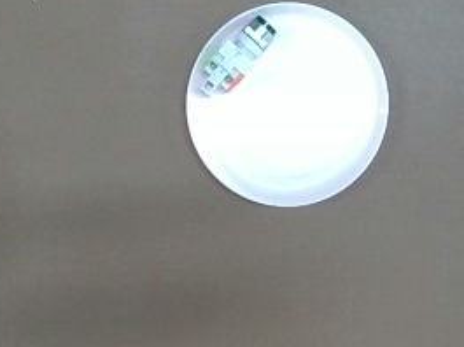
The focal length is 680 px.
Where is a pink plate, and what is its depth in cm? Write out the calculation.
Pixel: (298, 137)
Endpoints: (215, 177), (360, 32)
Apparent size = √((360 − 215)² + (177 − 32)²) = 205 px
True size ≈ 18.6 cm
Distance = focal length × true size / apparent size = 680 × 18.6 / 205 = 61.7 cm
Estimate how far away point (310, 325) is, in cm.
66.8
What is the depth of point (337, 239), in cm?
65.3
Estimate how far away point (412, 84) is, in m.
0.628
